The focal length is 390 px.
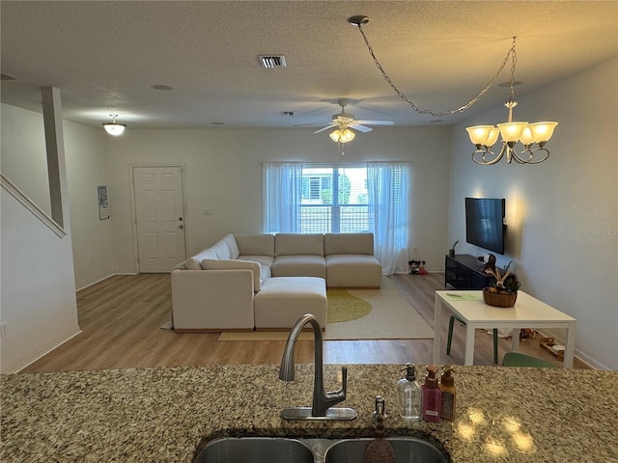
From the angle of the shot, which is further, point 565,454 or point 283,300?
point 283,300

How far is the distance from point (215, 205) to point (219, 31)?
471 cm

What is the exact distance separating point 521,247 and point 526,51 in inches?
92.8

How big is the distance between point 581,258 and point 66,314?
5.06 metres

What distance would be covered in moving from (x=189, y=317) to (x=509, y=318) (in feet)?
10.2

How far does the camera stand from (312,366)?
1.53 m

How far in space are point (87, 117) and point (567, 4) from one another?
226 inches

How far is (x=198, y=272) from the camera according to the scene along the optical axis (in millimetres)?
4160

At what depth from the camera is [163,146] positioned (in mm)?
6855

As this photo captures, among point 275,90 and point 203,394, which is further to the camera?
point 275,90

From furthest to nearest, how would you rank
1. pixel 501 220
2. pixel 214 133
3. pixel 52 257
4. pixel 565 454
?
pixel 214 133
pixel 501 220
pixel 52 257
pixel 565 454

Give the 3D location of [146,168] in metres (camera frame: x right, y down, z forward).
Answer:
(-2.88, -1.12, 6.90)

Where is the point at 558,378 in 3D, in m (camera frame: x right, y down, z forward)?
(0.91, 0.54, 1.42)

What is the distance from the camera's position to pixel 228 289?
4.16 metres

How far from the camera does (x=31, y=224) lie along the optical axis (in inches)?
141

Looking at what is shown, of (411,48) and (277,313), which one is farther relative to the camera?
(277,313)

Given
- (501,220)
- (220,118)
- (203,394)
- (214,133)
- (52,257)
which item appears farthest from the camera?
(214,133)

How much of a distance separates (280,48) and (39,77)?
2387 millimetres

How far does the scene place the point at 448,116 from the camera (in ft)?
18.9

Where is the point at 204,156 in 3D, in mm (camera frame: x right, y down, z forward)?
(-1853, -1323, 6891)

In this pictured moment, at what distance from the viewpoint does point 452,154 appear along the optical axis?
268 inches

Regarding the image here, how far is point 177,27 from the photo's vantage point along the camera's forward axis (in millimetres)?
2457

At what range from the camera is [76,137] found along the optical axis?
19.7 feet
